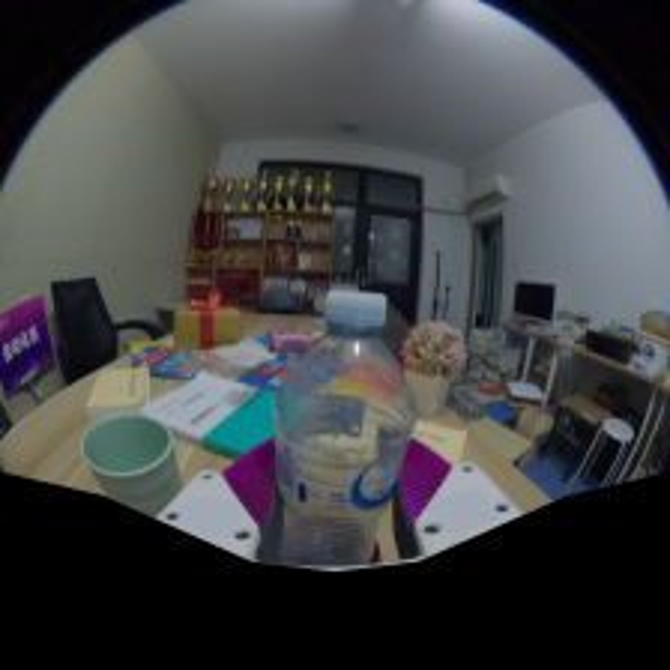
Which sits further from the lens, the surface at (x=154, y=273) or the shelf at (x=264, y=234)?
Looks like the shelf at (x=264, y=234).

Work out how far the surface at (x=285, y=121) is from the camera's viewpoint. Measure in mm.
It's roughly 2451mm from the lens.

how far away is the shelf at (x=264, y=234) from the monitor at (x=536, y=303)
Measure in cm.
My estimate is 318.1cm.

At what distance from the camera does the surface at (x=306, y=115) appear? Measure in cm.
It's about 233.4cm away.

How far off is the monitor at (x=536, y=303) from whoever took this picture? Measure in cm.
Looks like 205.1cm.

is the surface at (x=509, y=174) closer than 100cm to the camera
No.

